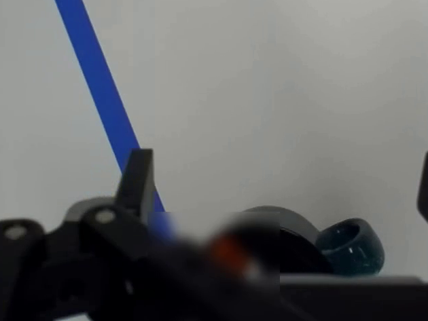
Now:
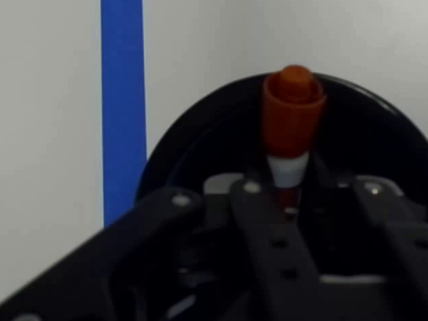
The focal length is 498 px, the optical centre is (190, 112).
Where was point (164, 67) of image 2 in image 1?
[167, 193]
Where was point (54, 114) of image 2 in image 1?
hidden
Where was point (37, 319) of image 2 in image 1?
on the gripper
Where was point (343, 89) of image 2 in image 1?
[262, 228]
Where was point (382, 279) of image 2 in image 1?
on the gripper
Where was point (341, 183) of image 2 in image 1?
on the gripper
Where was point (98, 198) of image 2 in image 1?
hidden
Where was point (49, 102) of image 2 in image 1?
hidden
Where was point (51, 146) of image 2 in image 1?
hidden
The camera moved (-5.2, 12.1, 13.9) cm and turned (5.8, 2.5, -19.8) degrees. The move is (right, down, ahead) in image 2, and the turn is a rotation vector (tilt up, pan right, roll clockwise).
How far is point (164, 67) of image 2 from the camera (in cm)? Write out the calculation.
Match in image 1: (167, 193)
Lens distortion: small
Corrected for the turn = (167, 193) rotated by (-5.8, -2.5, 19.8) degrees = (109, 228)
Shift in y = 228 - 67 = 161 px
Pixels from centre = 228 - 112 = 116 px
Depth = (focal length · move down - pixels from centre · move ahead) / shift = (498 · 12.1 - 116 · 13.9) / 161 = (6025.8 - 1612.4) / 161 = 4413.4 / 161 = 27.4 cm
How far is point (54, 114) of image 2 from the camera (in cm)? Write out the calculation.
Match in image 1: hidden, so can't triangulate
Depth ≈ 27.6 cm
